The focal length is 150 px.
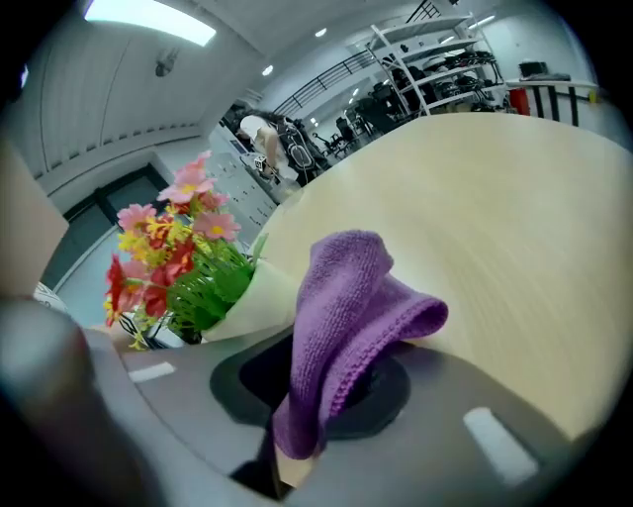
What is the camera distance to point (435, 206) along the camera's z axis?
0.613 ft

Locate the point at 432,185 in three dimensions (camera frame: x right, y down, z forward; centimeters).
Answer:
(21.6, -11.5, 21.5)

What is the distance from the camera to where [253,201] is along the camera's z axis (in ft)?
7.192

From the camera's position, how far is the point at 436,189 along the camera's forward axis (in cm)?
20.4

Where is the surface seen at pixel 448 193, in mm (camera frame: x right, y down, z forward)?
(216, -89, 181)

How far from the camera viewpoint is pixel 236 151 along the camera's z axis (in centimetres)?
309.4

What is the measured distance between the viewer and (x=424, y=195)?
216 millimetres

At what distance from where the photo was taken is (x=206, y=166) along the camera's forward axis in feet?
5.282

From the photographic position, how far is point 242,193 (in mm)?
2056

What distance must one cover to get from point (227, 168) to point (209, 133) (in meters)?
1.439

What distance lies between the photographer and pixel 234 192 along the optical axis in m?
1.915

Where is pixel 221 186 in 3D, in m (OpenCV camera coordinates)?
(-1.228, -0.843, 1.733)

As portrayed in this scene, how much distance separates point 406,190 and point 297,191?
20.38 inches

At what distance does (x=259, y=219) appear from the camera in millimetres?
2131
